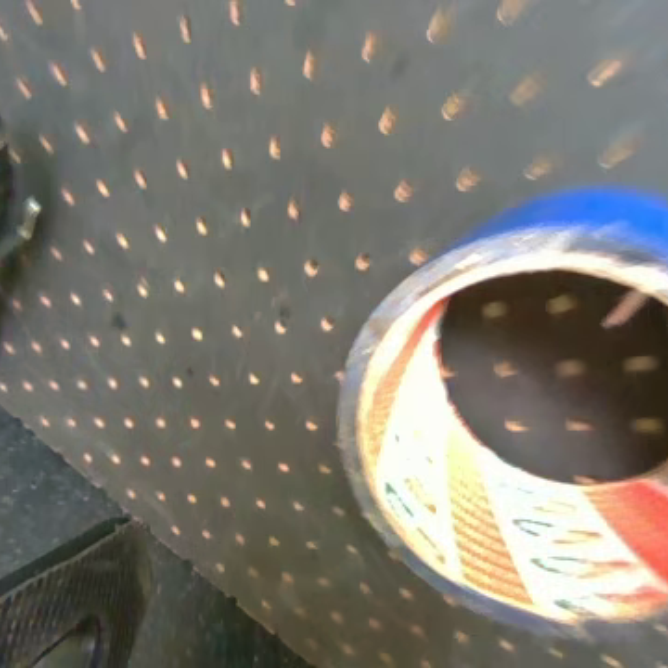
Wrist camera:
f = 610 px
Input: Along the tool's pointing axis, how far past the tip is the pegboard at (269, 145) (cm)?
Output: 10.6 centimeters in the pointing direction.
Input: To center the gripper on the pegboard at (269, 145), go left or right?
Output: The pegboard at (269, 145)? left.
